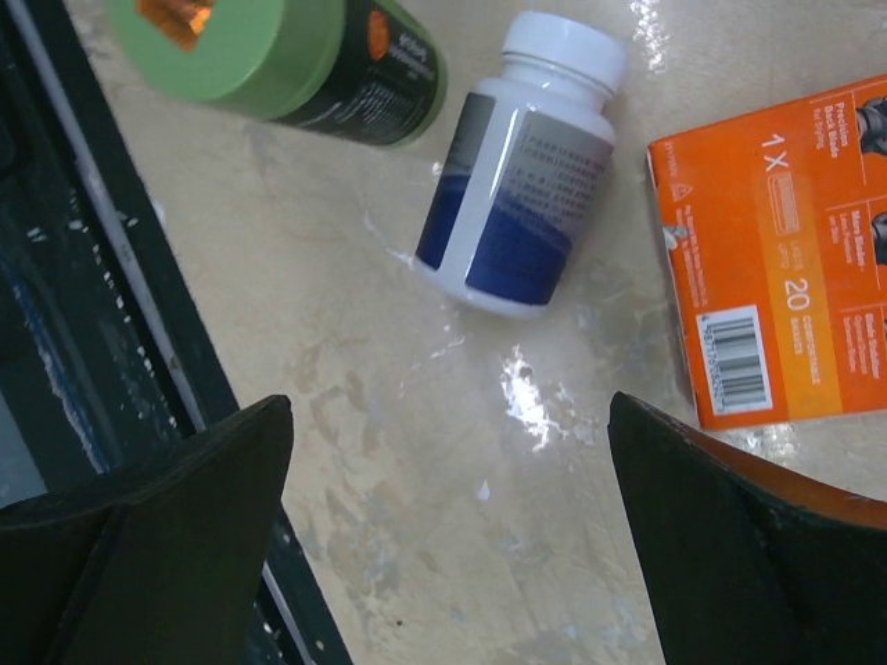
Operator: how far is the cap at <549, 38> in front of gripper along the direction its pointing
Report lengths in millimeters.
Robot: 83
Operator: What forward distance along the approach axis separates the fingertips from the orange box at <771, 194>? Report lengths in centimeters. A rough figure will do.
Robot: 6
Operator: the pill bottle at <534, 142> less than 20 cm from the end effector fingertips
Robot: Yes.
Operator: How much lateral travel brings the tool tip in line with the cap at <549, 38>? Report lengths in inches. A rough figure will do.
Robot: 1 right
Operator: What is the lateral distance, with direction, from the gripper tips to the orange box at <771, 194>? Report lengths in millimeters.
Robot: 97 right
